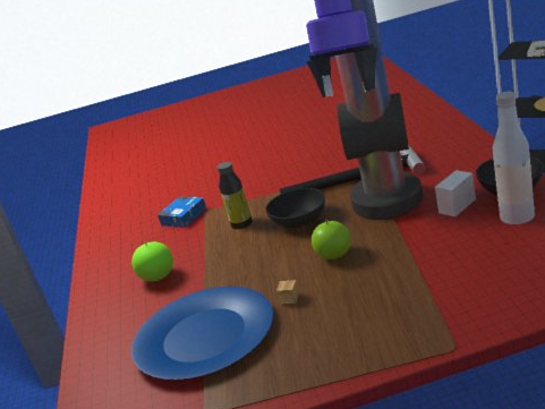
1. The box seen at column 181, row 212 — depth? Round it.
158 cm
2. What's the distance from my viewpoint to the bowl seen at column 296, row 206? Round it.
151 cm
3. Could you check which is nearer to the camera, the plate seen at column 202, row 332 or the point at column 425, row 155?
the plate seen at column 202, row 332
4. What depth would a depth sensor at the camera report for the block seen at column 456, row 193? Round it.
133 cm
